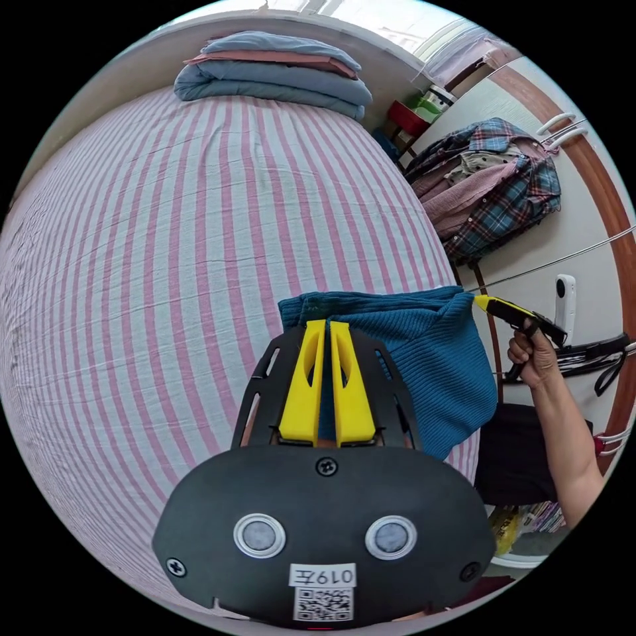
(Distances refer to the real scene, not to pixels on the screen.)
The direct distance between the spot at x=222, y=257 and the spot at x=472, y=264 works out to 1218 mm.
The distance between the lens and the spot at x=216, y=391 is 191 mm.
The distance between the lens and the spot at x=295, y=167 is 274 mm.
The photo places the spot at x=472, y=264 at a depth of 844 mm.
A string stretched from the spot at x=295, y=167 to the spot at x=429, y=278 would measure 347 mm.
